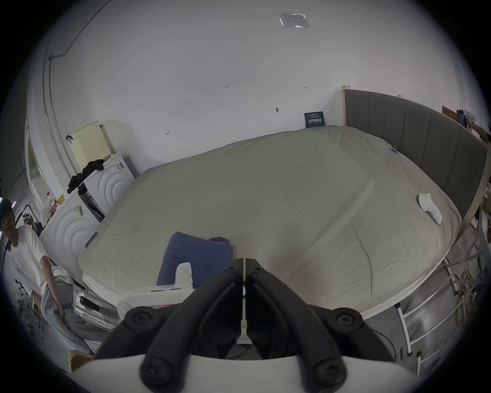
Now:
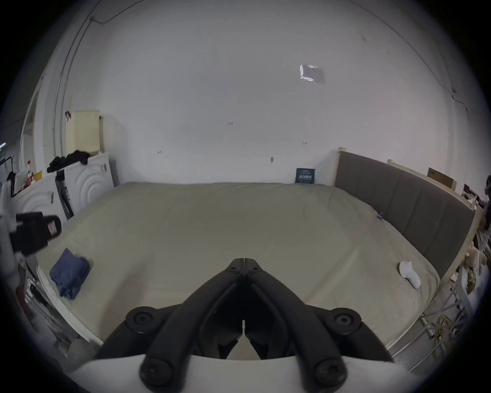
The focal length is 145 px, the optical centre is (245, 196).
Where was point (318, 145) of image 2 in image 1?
[320, 87]
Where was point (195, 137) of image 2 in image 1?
[196, 108]
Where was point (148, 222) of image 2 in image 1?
[173, 194]
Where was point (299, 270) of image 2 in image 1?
[315, 203]
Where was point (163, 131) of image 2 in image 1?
[164, 113]
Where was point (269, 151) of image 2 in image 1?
[272, 102]
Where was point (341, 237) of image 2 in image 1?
[356, 171]
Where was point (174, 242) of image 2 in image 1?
[199, 203]
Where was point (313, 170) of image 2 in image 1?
[321, 113]
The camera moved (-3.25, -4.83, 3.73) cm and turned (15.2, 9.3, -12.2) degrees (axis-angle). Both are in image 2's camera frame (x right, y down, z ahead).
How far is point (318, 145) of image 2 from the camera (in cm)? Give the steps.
Same point in image 1: (320, 87)
Lens distortion: too large to triangulate
Depth by eye ≈ 109.7 cm
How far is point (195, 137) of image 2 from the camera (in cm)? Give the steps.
Same point in image 1: (196, 108)
Lens distortion: too large to triangulate
Depth by eye ≈ 107.4 cm
